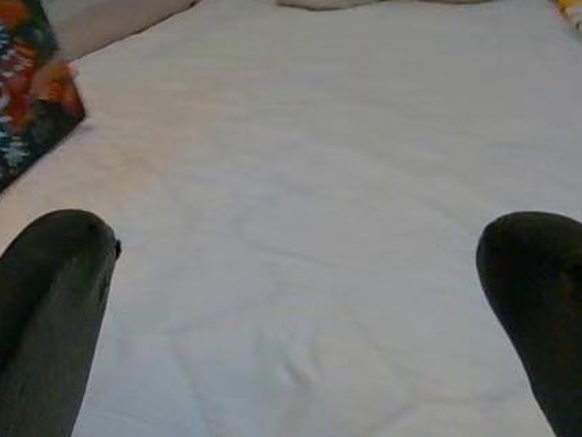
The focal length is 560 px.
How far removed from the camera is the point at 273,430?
1.014ft

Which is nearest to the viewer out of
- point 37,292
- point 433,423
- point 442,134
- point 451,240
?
point 37,292

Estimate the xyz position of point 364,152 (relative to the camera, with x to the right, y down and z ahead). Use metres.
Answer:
(0.074, -0.067, 0.570)

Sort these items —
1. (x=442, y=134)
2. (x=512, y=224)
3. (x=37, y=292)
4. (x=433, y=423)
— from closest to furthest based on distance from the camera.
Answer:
(x=37, y=292) < (x=512, y=224) < (x=433, y=423) < (x=442, y=134)

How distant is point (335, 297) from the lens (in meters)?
0.38

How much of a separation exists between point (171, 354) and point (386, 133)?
358 mm

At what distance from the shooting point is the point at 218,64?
0.85 m

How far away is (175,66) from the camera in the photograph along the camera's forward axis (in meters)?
0.84

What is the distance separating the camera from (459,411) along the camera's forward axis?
30.9cm

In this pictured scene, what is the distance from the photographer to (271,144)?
23.51 inches

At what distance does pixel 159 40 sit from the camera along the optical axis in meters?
0.98

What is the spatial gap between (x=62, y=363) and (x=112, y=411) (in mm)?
273

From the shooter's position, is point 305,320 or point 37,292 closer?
point 37,292

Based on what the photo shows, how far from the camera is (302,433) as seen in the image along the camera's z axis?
30.7 cm

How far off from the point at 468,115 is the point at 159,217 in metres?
0.37

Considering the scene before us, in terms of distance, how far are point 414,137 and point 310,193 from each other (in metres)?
0.15

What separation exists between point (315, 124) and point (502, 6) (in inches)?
24.03

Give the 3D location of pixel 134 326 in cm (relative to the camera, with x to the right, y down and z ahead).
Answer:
(-10.4, 7.1, 36.9)

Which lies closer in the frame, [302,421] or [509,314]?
[509,314]

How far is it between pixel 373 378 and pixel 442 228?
6.42 inches

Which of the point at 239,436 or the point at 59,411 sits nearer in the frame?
the point at 59,411

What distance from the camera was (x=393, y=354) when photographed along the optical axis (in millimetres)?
341

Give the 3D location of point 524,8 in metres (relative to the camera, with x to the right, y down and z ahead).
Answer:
(0.417, -0.375, 0.998)
